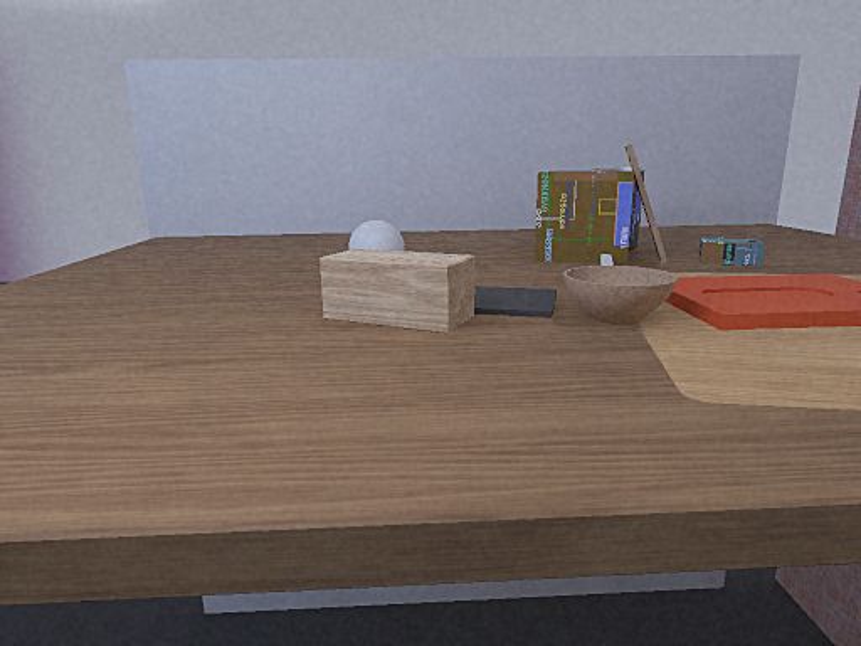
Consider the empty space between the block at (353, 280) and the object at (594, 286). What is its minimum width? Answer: 6.9 cm.
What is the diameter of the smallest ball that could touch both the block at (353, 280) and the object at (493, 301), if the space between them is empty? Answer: 0.4 cm.
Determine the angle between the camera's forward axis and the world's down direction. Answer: 74 degrees.
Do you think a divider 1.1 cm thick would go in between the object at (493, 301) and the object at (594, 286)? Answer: Yes.
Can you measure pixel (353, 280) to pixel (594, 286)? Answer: 18.0 cm.
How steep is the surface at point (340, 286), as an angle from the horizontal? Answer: 90 degrees.
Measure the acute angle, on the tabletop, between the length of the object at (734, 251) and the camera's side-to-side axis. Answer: 20 degrees.
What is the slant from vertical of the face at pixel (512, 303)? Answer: 88 degrees.
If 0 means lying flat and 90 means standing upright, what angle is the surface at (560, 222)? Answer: 90 degrees.
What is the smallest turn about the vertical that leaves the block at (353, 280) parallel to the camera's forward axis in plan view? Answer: 64 degrees.
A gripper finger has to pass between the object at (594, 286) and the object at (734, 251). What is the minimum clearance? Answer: 25.5 cm.
